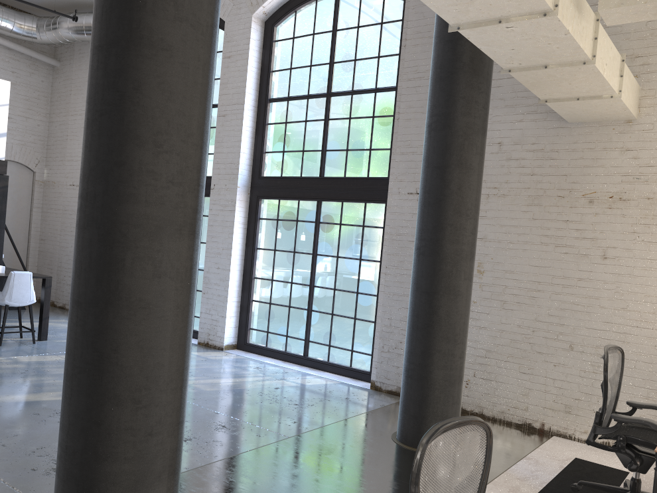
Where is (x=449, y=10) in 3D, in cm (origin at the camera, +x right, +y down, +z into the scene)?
(68, -132, 332)

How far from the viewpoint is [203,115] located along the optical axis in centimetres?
255

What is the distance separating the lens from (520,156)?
5924 mm

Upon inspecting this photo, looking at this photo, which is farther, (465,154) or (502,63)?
(465,154)

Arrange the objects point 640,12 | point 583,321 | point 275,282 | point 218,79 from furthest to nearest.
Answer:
1. point 218,79
2. point 275,282
3. point 583,321
4. point 640,12

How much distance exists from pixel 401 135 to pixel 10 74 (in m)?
8.04

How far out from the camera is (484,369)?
6.03m

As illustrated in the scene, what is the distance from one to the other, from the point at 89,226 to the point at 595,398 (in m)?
4.79

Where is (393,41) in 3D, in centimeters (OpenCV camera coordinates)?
(80, -252, 726)

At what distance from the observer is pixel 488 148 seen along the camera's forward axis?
6.13 metres

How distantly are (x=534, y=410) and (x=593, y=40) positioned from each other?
11.4ft

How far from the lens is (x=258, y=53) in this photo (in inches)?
332

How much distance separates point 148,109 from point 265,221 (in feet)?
19.8

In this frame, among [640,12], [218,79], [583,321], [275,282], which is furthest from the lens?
[218,79]

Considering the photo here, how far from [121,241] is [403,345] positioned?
15.4ft

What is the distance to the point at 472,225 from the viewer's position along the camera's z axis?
16.1 feet

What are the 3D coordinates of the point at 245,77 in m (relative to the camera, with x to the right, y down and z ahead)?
(-1.17, -2.37, 8.32)

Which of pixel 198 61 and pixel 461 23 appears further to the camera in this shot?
pixel 461 23

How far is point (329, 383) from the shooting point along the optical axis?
22.7 ft

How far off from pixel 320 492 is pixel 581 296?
3149 mm

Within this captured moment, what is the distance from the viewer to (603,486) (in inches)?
161

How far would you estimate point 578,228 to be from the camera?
5.56 metres

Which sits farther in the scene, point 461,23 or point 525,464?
point 525,464
